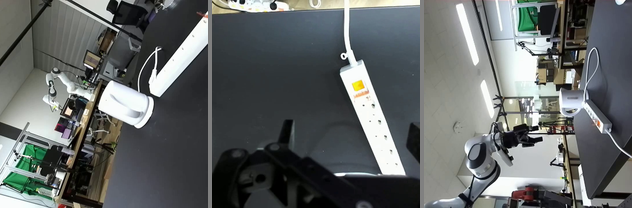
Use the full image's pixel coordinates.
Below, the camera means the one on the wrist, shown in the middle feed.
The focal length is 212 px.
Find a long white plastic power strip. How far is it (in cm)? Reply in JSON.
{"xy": [374, 124], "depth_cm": 46.6}
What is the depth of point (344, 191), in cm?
7.5
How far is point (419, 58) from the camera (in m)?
0.42
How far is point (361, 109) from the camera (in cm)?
45.1
